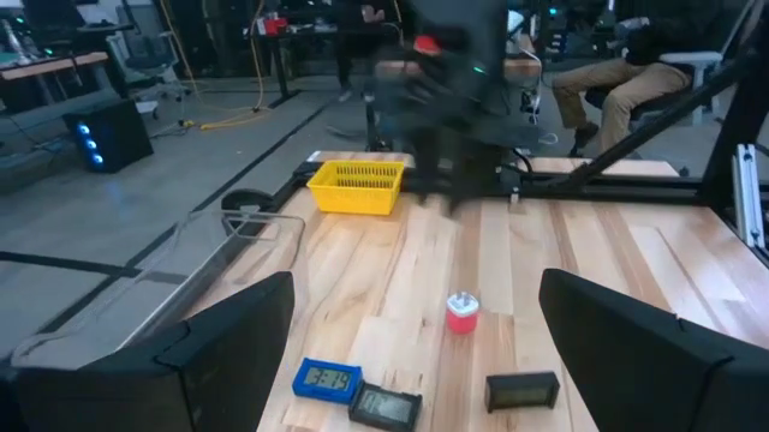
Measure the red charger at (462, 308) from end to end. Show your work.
True span ≈ 4.7 cm
Edges: (460, 334), (464, 292)
Span in pixels = √((464 − 460)² + (334 − 292)²) = 42 px
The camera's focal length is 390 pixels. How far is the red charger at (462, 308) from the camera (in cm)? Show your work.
Distance from the camera = focal length × true span / span in pixels = 390 × 4.7 / 42 = 43.6 cm
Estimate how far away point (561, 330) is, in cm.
9.6
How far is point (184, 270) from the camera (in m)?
0.554
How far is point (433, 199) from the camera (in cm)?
71.7
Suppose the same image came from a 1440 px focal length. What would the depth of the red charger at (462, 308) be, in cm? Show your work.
Distance from the camera = focal length × true span / span in pixels = 1440 × 4.7 / 42 = 161.1 cm
